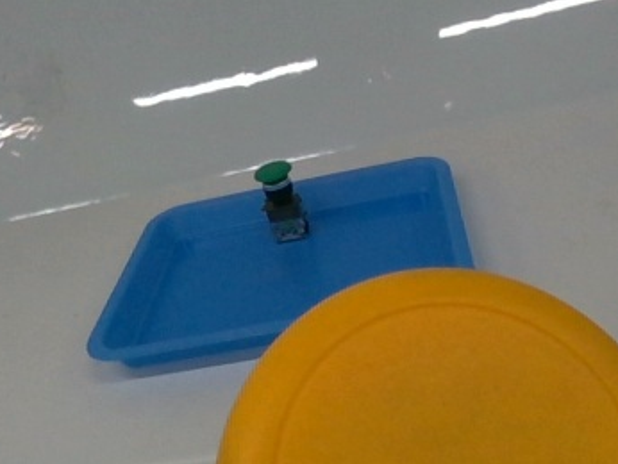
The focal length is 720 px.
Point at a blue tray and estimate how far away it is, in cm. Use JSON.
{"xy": [209, 288], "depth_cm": 70.1}
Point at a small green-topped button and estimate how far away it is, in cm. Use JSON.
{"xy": [272, 172], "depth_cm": 70.3}
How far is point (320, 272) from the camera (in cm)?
67.8
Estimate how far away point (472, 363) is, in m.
0.072
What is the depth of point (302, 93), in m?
0.932
